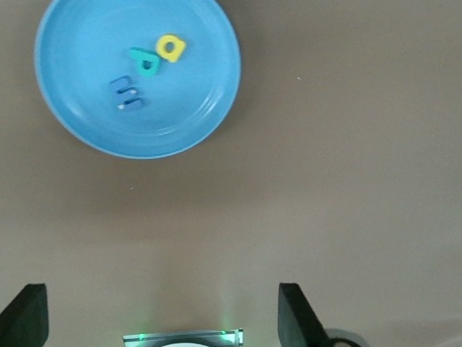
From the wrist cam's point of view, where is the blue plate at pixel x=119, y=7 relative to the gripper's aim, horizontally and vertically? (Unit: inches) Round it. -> 2 left / 7 up
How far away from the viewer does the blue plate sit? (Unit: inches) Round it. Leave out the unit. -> 14
